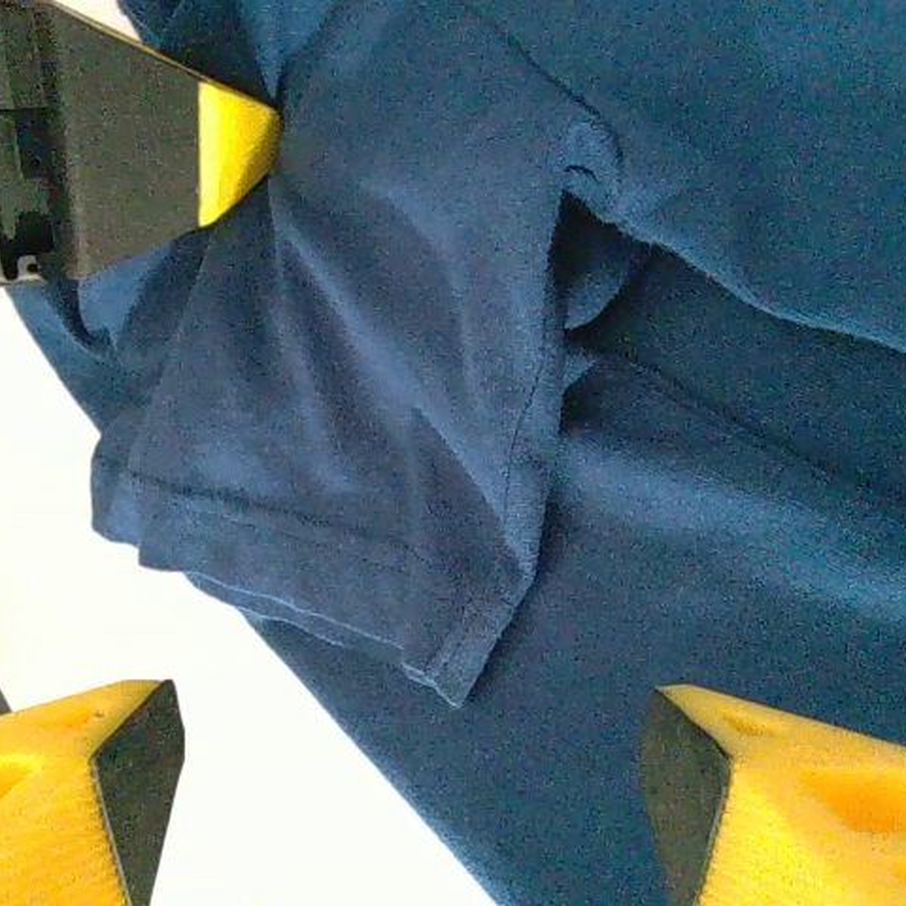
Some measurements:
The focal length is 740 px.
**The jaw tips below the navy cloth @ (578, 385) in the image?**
yes

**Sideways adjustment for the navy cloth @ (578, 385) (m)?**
right 0.033

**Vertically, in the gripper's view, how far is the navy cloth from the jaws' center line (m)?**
up 0.018

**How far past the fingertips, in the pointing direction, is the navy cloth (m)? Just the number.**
0.069

